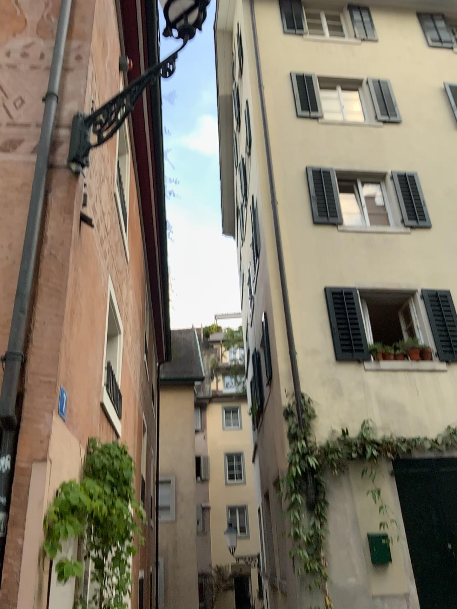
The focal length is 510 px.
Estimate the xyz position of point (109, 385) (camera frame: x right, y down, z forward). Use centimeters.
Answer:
(-95, 66, 407)

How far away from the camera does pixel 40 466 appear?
97.9 inches

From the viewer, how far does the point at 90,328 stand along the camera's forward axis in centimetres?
394

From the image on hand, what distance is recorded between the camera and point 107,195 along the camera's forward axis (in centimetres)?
414

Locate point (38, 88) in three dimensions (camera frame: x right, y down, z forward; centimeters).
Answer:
(-137, -154, 365)

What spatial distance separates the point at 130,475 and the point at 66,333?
1.55m

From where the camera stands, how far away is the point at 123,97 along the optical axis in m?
3.27

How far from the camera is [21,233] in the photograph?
3.09m

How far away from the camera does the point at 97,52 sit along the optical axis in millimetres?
3916

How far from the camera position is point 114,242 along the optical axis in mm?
4320

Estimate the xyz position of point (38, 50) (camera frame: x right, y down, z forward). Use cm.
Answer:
(-142, -188, 380)

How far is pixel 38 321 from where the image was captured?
2.76 metres

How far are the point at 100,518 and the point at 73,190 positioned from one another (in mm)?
2121

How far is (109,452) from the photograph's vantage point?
3809 mm

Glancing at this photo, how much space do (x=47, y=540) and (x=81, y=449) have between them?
839mm
